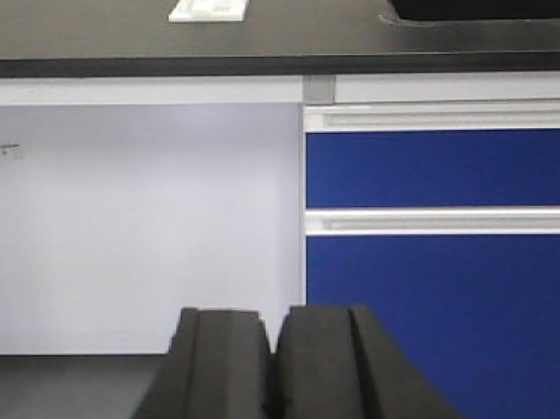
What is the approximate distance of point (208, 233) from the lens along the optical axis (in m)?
1.363

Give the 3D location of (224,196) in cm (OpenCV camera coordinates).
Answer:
(-9.9, -2.4, 132.6)

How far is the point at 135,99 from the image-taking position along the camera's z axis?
0.873 meters

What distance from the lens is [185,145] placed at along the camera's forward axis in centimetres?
128.3

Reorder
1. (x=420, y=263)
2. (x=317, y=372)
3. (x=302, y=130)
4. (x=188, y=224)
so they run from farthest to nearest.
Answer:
(x=188, y=224)
(x=420, y=263)
(x=302, y=130)
(x=317, y=372)

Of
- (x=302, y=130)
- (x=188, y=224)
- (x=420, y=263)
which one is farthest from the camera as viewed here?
(x=188, y=224)

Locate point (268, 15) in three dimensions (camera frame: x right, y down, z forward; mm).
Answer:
(-16, -266, 1000)

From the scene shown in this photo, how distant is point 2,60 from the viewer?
0.849 metres

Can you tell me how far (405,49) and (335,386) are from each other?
0.795 m

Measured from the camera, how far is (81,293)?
143.6cm

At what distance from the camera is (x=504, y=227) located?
96.0cm

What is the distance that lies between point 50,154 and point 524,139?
80.7cm

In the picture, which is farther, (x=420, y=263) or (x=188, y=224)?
(x=188, y=224)

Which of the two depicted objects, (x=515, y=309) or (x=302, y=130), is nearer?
(x=302, y=130)

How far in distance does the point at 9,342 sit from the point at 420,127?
100.1 centimetres

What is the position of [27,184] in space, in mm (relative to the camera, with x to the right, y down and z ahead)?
(-454, -46, 1329)

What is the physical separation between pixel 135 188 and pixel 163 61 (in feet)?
1.687

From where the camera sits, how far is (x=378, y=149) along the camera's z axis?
35.97 inches

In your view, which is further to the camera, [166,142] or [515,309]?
[166,142]

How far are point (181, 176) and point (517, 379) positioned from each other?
25.08 inches

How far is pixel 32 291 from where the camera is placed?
1440 mm

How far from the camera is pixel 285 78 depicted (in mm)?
862
